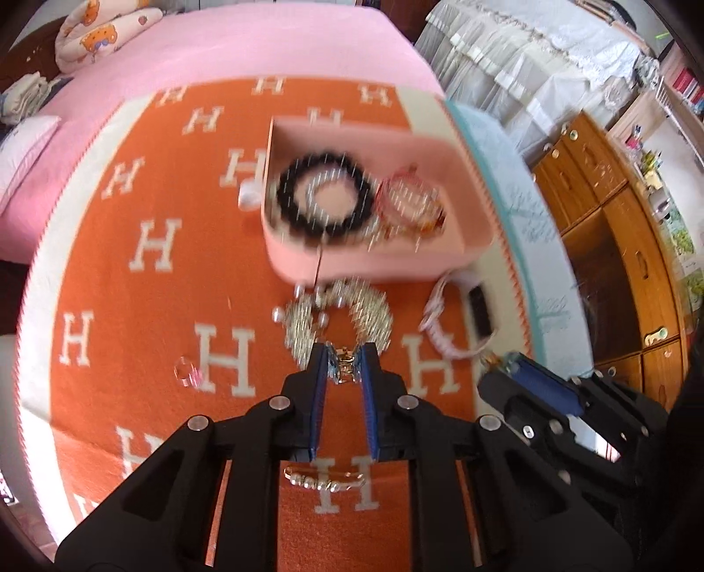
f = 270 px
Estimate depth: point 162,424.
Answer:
About 13.6 cm
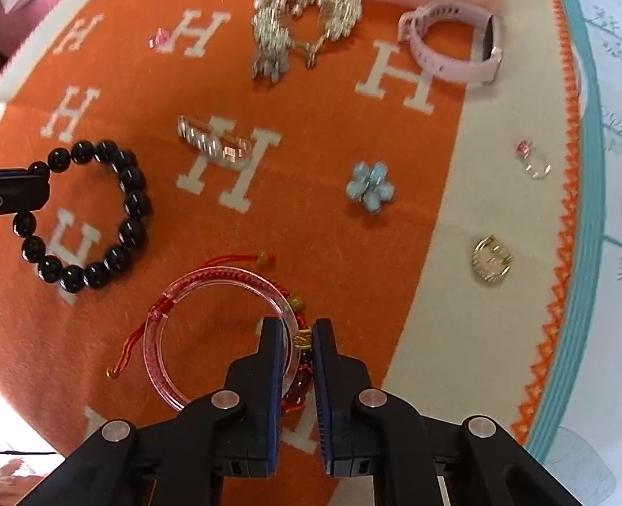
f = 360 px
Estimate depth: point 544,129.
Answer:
About 16.3 cm
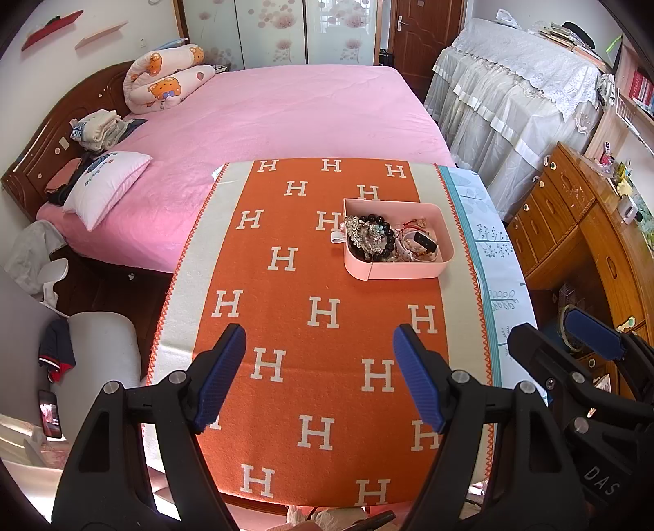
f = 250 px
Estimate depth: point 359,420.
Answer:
About 27.4 cm
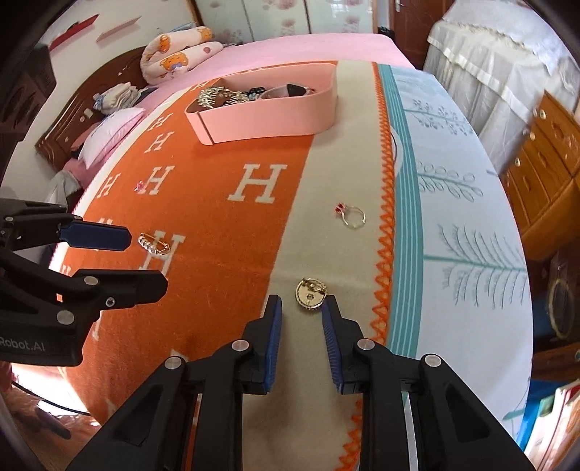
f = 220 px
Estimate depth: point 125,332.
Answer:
About 13.8 cm
